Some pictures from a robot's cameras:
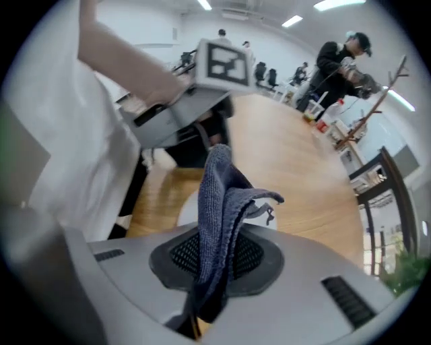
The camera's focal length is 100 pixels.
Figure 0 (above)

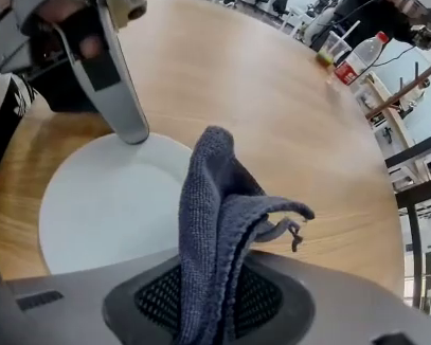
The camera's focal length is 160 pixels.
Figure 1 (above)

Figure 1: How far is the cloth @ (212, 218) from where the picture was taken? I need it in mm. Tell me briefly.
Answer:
Approximately 86 mm.
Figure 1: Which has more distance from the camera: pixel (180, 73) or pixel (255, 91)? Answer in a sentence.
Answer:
Pixel (255, 91) is deeper.
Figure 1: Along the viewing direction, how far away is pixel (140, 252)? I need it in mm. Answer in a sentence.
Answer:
Pixel (140, 252) sits about 110 mm away.
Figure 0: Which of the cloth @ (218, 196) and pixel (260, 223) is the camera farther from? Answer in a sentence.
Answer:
The farther one is pixel (260, 223).
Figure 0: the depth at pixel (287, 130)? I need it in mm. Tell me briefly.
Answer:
About 335 mm.
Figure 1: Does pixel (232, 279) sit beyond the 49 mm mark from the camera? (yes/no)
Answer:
yes
